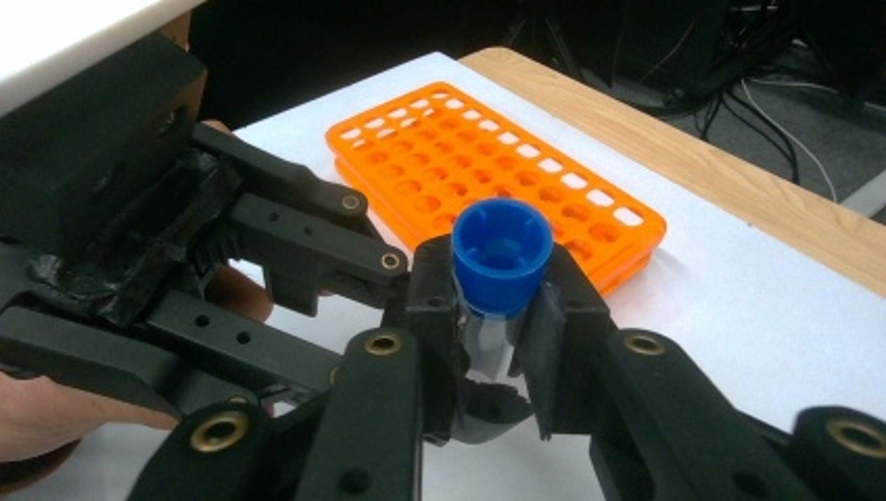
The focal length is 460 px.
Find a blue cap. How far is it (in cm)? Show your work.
Position in the image: (502, 241)
Edge pixels: (502, 199), (502, 314)
Apparent size = 314 − 199 = 115 px
True size ≈ 2.2 cm
Distance = focal length × true size / apparent size = 460 × 2.2 / 115 = 8.8 cm
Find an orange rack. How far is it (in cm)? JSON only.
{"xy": [431, 153], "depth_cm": 33.7}
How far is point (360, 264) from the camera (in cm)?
12.4
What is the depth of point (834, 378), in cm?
24.8
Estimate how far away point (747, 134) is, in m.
1.43
